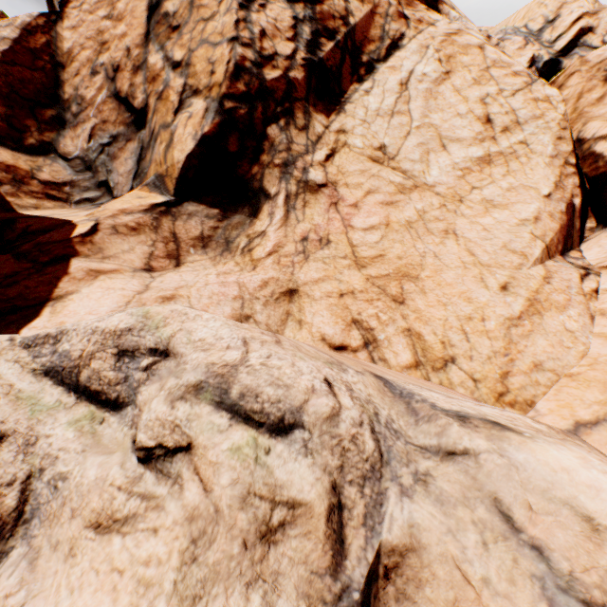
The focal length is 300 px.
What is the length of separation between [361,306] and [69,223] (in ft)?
28.3

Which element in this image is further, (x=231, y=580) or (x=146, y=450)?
(x=146, y=450)

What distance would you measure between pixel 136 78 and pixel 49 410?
1359 cm

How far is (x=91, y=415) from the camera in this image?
4539 mm

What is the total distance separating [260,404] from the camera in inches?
133

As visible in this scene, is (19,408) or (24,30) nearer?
(19,408)

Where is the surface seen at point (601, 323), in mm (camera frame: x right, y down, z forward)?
(8223, 562, 8367)

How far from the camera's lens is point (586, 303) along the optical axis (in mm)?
8805

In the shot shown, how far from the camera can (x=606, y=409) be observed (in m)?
6.66

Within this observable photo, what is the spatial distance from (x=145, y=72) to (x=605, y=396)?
18110 mm

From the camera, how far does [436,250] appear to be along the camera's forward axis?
974cm

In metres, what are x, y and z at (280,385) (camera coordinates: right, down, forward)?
(-0.27, 0.95, 3.51)

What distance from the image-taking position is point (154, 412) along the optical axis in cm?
378

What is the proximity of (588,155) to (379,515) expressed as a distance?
1640 cm

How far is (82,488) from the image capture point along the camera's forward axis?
11.9ft

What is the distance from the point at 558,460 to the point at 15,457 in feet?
20.0

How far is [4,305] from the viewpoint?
634 centimetres

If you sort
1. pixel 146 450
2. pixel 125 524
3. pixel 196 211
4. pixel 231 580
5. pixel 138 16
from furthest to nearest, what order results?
1. pixel 138 16
2. pixel 196 211
3. pixel 146 450
4. pixel 125 524
5. pixel 231 580

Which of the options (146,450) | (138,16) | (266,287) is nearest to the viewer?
(146,450)

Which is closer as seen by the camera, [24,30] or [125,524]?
[125,524]

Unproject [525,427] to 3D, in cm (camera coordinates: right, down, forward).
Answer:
(245, 136, 334)

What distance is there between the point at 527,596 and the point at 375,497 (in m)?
1.22

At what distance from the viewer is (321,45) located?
11812 millimetres
